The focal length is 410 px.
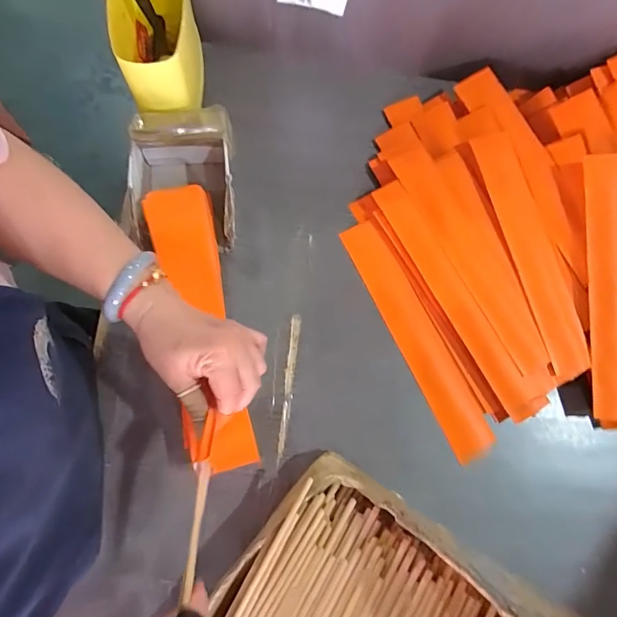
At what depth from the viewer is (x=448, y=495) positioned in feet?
1.390

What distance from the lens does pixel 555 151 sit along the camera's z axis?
0.469 metres

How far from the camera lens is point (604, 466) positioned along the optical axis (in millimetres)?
453

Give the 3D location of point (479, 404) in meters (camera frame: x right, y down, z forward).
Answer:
(0.189, 0.106, 0.456)

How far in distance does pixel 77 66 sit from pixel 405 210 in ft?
4.337

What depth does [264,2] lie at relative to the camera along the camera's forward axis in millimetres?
459

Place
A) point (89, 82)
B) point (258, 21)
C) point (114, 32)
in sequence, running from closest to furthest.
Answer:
point (114, 32)
point (258, 21)
point (89, 82)

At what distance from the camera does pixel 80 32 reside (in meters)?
1.255

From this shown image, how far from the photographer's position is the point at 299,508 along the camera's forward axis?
0.371m

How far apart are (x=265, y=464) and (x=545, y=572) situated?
11.83 inches

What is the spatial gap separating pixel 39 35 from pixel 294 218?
137.4 centimetres

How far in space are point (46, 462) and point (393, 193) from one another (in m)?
0.409

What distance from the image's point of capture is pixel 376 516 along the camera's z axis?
0.370 meters

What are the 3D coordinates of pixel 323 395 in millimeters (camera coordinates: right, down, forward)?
(17, 95, 452)

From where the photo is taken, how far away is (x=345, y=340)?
467mm

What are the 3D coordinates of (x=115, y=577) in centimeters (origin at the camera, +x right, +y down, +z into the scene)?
(-18.5, 25.7, 39.6)

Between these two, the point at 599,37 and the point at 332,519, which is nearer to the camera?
the point at 332,519

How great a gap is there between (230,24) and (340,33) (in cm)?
13.5

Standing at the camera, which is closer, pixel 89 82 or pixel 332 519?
pixel 332 519

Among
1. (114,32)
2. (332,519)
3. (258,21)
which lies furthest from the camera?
(258,21)

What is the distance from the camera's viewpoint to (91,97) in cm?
132.3

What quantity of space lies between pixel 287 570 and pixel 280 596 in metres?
0.020

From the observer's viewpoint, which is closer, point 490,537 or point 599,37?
point 490,537
